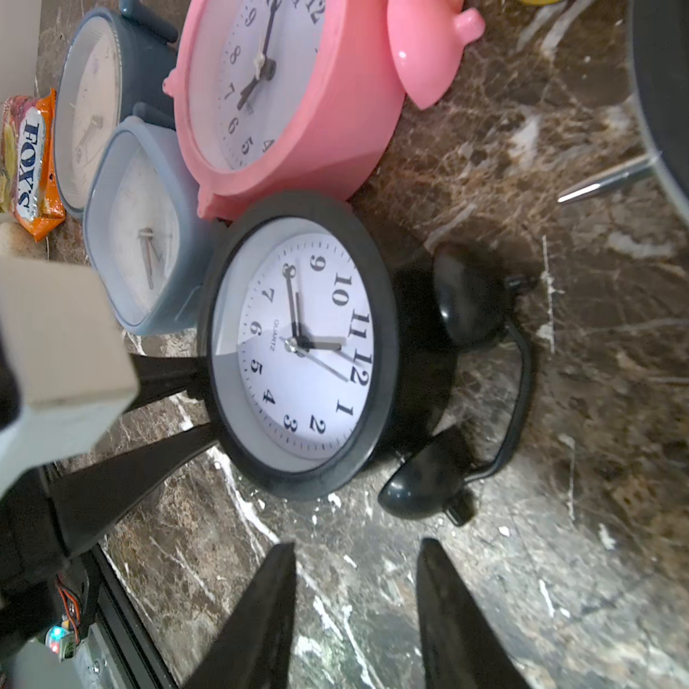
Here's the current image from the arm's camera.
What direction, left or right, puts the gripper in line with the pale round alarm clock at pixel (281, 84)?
left
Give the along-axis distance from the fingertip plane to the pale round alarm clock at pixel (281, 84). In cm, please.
12.3
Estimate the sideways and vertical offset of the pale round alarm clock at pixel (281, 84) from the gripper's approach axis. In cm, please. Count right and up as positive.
-3.1, 10.5
